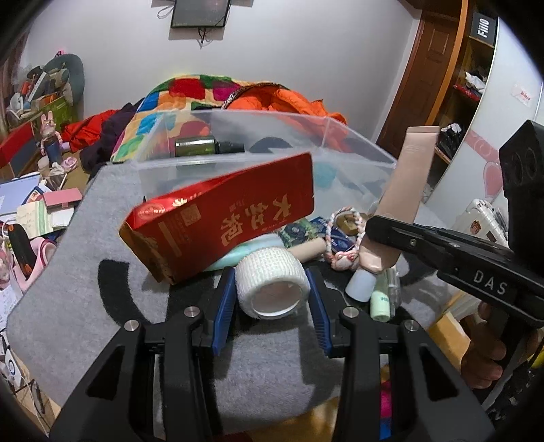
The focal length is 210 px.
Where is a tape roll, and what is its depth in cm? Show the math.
Location: (272, 284)
Endpoints: (236, 288), (306, 278)
Span in the image = √((306 − 236)² + (288 − 278)²) = 71 px
True span ≈ 3.6 cm
Depth = focal length × true span / span in the image = 210 × 3.6 / 71 = 10.6 cm
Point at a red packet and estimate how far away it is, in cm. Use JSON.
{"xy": [180, 231], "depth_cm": 11.3}
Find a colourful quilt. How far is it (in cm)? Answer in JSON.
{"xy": [187, 92], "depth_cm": 65.0}
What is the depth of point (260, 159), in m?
0.146
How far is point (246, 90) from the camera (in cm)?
54.5
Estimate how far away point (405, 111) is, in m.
1.689
